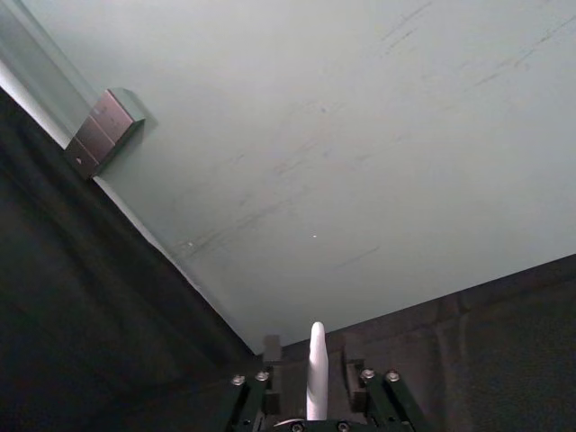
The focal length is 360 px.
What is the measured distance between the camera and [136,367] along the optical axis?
91.1 cm

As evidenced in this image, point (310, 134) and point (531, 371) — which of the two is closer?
point (531, 371)

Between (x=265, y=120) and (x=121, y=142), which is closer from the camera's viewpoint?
(x=265, y=120)

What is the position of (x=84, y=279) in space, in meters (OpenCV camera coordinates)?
(-0.509, 0.158, 0.881)

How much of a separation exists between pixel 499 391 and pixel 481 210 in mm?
443

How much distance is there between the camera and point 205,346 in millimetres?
986

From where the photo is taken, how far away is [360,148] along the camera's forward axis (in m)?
0.674

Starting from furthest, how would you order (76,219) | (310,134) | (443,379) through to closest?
(76,219) > (310,134) > (443,379)

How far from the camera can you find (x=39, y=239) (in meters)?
0.846

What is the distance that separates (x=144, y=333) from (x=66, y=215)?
364mm

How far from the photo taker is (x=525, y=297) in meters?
0.329

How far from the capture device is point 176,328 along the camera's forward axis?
3.185 feet

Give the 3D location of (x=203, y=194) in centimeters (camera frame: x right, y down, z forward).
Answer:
(-20.0, -5.2, 85.0)

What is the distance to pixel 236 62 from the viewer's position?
67.8 cm

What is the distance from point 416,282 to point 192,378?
495 mm

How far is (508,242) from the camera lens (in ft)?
2.170

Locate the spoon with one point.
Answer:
(315, 373)

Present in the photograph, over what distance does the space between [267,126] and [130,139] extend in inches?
14.32
